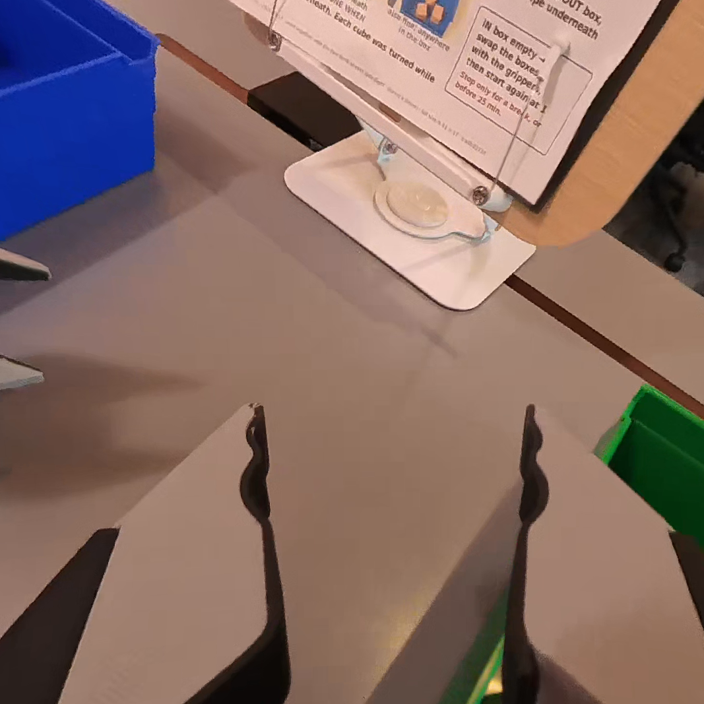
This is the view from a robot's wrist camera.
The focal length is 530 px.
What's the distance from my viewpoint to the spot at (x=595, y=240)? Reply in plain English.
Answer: The spot at (x=595, y=240) appears at a camera distance of 60.4 cm.
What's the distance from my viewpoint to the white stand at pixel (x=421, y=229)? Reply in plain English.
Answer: The white stand at pixel (x=421, y=229) appears at a camera distance of 53.8 cm.
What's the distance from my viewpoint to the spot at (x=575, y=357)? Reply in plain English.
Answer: The spot at (x=575, y=357) appears at a camera distance of 48.1 cm.
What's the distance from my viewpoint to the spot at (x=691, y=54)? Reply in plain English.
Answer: The spot at (x=691, y=54) appears at a camera distance of 30.8 cm.
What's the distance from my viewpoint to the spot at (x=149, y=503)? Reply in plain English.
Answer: The spot at (x=149, y=503) appears at a camera distance of 9.6 cm.
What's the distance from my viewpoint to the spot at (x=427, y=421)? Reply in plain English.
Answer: The spot at (x=427, y=421) appears at a camera distance of 40.4 cm.
